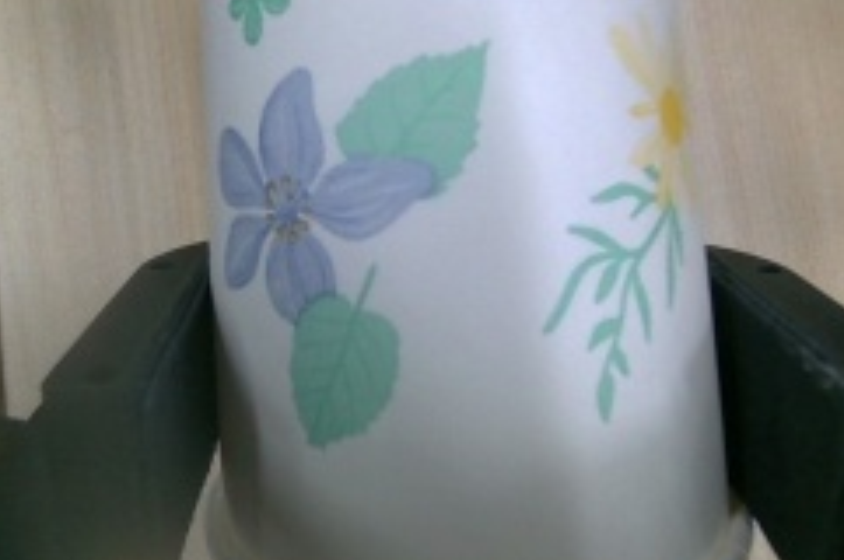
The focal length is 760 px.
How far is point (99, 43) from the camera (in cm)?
16.1
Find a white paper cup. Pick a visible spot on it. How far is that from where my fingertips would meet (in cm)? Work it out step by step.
Where the fingertips would meet: pixel (447, 291), depth: about 11.2 cm
White paper cup: pixel (474, 509), depth: about 5.8 cm
Ahead = object depth - fingertip depth = 5.8 - 11.2 = -5.4 cm
Right of the fingertips: about -0.2 cm
Down from the fingertips: about 1.3 cm
Distance = sqrt(ahead^2 + right^2 + down^2) = sqrt((-5.4)^2 + (-0.2)^2 + 1.3^2) = 5.6 cm
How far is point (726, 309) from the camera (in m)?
0.079
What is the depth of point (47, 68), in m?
0.161
